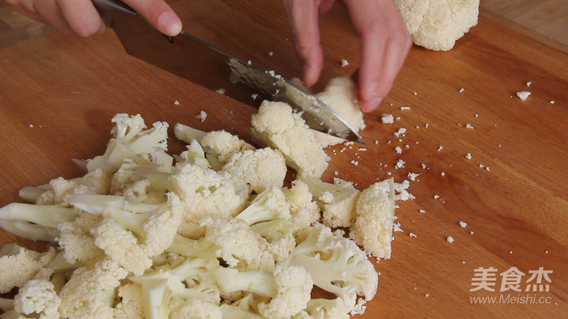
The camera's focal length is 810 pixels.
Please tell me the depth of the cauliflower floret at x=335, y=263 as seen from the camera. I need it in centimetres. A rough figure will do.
About 50cm
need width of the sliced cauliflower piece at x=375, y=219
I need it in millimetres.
About 25mm
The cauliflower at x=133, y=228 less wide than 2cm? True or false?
False
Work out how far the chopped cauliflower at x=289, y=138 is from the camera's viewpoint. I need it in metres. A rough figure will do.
About 0.56m
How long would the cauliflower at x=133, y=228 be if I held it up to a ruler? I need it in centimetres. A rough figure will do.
About 6cm
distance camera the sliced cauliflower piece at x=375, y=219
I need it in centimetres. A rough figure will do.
About 52cm
